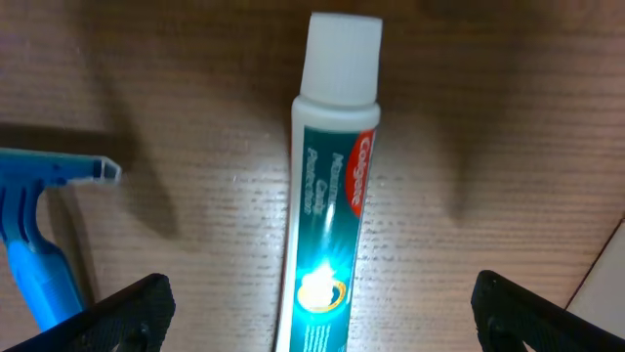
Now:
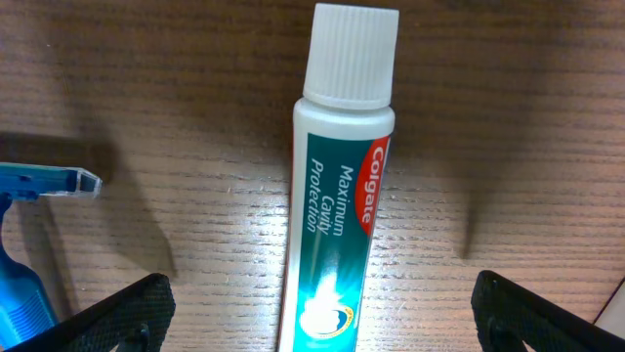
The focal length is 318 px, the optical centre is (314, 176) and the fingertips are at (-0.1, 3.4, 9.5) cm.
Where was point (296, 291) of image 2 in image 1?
[294, 270]
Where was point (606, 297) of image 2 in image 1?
[579, 280]
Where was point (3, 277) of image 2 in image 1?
[38, 253]
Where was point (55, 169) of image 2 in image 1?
[82, 158]
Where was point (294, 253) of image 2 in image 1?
[292, 235]
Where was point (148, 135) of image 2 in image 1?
[164, 129]
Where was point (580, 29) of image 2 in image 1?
[545, 36]
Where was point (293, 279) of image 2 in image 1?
[291, 259]
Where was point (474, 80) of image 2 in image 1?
[452, 80]
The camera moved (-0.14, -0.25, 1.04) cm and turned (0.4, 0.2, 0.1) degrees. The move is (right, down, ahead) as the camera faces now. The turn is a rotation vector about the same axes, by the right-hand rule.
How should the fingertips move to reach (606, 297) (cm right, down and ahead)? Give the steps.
Same point in image 1: (579, 280)
Lens distortion: small
Without the rotation = (579, 280) rotated by (-0.4, -0.2, -0.1) degrees = (578, 282)
Shift in x = 578 - 606 = -28 px
Pixels from centre = 578 - 314 = 264 px
Depth = (focal length * move right - pixels from centre * move ahead) / shift = (318 * (-0.14) - 264 * 1.04) / (-28) = (-44.52 - 274.56) / (-28) = -319.08 / (-28) = 11.4 cm
Right of the camera = (x - centre x) * depth / focal length = (606 - 314) * 11.4 / 318 = 10.5 cm
Down from the camera = (y - centre y) * depth / focal length = (297 - 176) * 11.4 / 318 = 4.3 cm
From the fingertips = (right, down, depth) - fingertips = (10.5, 4.3, 11.4) - (-0.1, 3.4, 9.5) = (10.6, 0.9, 1.9) cm
Between the fingers? no
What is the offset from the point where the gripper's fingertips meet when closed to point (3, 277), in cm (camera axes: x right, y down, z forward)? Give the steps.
Same point in image 1: (38, 253)
Lens distortion: small
Without the rotation = (38, 253) rotated by (-0.4, -0.2, -0.1) degrees = (36, 256)
Shift in x = 36 - 3 = 33 px
Pixels from centre = 36 - 314 = -278 px
Depth = (focal length * move right - pixels from centre * move ahead) / shift = (318 * (-0.14) - (-278) * 1.04) / 33 = (-44.52 - (-289.12)) / 33 = 244.6 / 33 = 7.4 cm
Right of the camera = (x - centre x) * depth / focal length = (3 - 314) * 7.4 / 318 = -7.2 cm
Down from the camera = (y - centre y) * depth / focal length = (277 - 176) * 7.4 / 318 = 2.4 cm
From the fingertips = (right, down, depth) - fingertips = (-7.2, 2.4, 7.4) - (-0.1, 3.4, 9.5) = (-7.1, -1.0, -2.1) cm
Between the fingers? no
